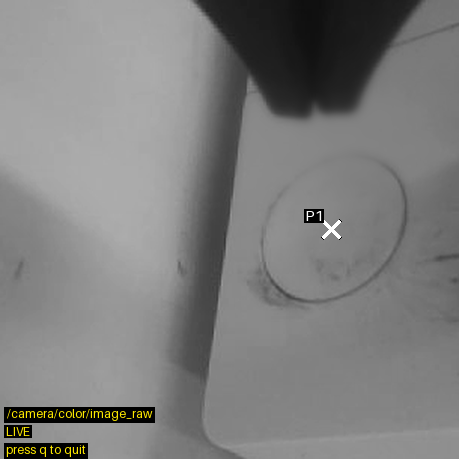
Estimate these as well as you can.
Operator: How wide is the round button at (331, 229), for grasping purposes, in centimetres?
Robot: 3.5
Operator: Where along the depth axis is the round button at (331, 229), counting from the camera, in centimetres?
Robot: 16.3
